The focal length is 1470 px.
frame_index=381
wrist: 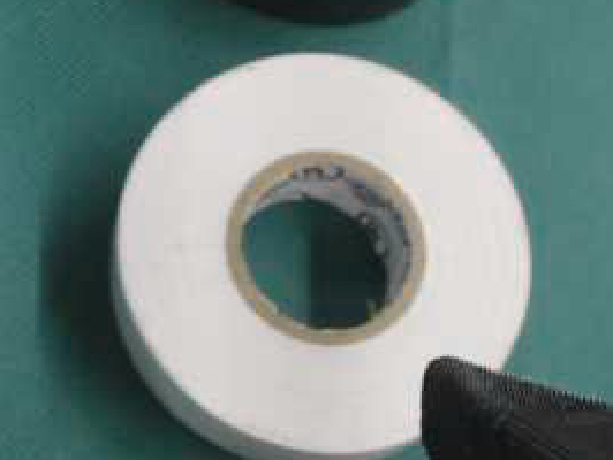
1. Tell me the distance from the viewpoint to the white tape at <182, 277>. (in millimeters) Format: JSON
{"answer_mm": 260}
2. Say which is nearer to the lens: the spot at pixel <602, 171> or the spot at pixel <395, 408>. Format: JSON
{"answer": "spot at pixel <395, 408>"}
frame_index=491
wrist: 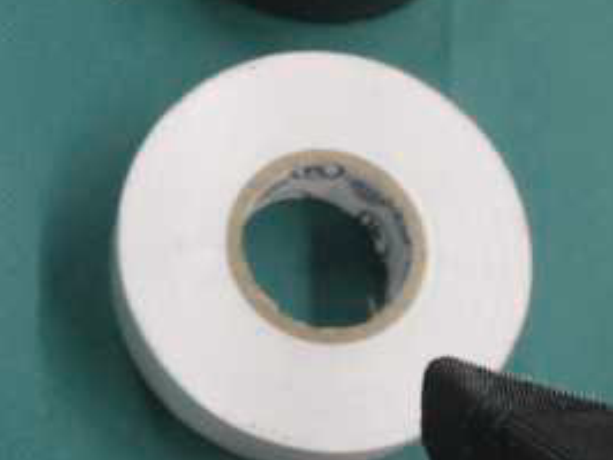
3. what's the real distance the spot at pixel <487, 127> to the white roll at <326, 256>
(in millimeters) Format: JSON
{"answer_mm": 44}
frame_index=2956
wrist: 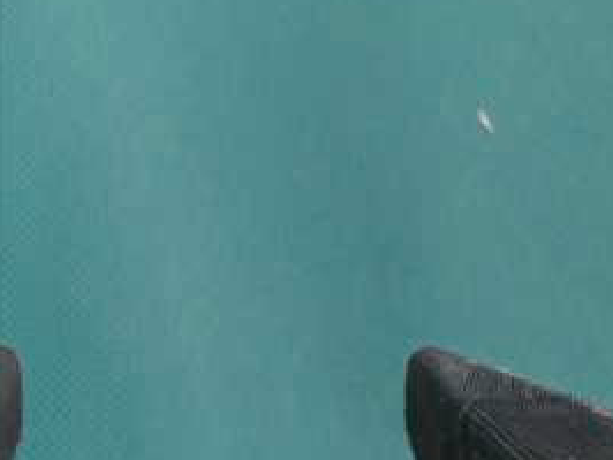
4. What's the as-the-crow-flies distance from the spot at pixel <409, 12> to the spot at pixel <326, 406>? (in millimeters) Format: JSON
{"answer_mm": 74}
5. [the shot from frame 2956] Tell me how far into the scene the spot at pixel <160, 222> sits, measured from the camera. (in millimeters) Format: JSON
{"answer_mm": 258}
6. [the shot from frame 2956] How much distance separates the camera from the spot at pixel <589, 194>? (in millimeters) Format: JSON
{"answer_mm": 267}
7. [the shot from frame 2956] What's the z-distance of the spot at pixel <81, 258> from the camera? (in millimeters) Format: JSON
{"answer_mm": 254}
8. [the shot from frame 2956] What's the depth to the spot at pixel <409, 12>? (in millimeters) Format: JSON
{"answer_mm": 273}
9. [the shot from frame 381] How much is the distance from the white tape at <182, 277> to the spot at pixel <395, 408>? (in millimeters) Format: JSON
{"answer_mm": 44}
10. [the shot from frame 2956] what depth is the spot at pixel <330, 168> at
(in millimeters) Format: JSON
{"answer_mm": 264}
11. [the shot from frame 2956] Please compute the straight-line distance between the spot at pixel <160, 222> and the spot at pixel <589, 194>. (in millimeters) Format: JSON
{"answer_mm": 76}
